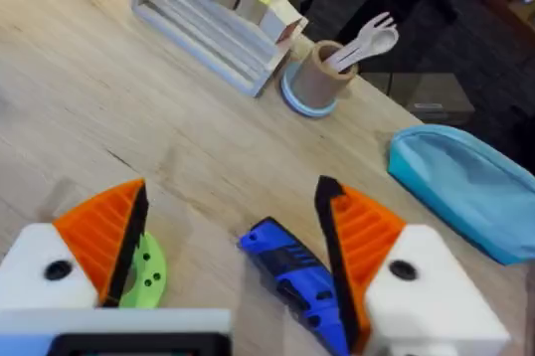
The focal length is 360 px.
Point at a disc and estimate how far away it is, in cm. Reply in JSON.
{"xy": [142, 273], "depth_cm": 30.4}
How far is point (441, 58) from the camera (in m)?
2.077
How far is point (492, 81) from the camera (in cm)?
216.7
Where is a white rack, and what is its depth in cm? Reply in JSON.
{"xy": [210, 40], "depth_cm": 43.1}
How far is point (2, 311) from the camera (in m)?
0.100
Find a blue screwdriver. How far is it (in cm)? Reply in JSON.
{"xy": [292, 273], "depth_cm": 31.7}
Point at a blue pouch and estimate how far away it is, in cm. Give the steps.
Pixel: (467, 189)
Endpoints: (446, 223), (497, 151)
Span in the image = √((497 − 446)² + (223 − 151)²) = 88 px
Physical span ≈ 10.8 cm
Depth = focal length × physical span / span in the image = 360 × 10.8 / 88 = 44.2 cm
